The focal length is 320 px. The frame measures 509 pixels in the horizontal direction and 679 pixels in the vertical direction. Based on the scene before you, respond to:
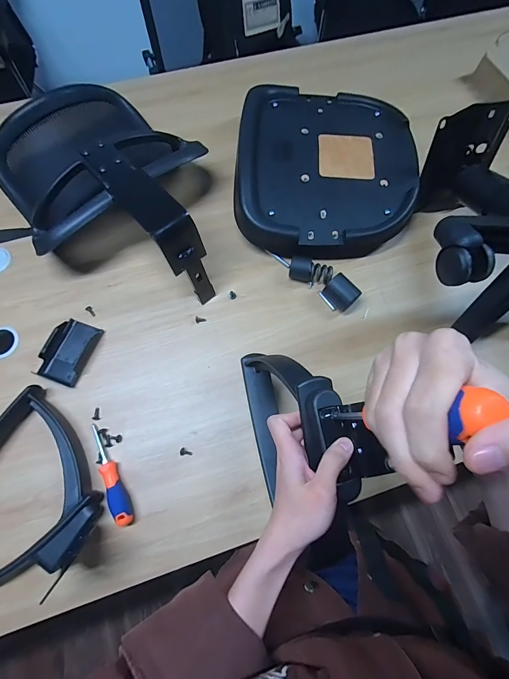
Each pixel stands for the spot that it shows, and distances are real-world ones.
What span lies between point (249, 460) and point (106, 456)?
0.263 meters

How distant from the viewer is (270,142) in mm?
739

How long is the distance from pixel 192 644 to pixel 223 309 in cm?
53.4

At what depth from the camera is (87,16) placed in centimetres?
164.8

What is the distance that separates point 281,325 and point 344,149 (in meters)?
0.442

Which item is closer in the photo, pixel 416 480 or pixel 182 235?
pixel 416 480

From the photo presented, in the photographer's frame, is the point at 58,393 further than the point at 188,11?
No

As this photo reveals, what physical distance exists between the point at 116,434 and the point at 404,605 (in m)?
0.507

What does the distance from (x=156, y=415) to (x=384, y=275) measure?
577 mm

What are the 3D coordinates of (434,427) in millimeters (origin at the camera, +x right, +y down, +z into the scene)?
(91, 44, 161)

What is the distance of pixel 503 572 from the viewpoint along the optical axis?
0.266 m

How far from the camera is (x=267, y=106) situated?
0.778 metres

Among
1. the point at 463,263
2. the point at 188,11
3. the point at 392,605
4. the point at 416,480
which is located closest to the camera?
the point at 416,480

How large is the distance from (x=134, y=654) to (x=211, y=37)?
1.489 metres

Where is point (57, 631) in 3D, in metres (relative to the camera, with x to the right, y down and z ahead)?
(-0.704, 1.042, 1.146)

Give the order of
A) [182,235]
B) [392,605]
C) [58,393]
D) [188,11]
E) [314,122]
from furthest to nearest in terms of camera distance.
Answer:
[188,11], [314,122], [58,393], [182,235], [392,605]

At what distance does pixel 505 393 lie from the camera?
17.7 centimetres

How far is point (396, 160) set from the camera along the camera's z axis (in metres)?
0.742

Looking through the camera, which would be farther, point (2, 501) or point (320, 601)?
point (2, 501)

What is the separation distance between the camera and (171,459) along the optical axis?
597 millimetres

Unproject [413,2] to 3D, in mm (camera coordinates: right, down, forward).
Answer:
(839, -1782, 1697)

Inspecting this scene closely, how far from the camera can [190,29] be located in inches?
43.09

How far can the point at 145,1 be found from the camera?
1.047 meters
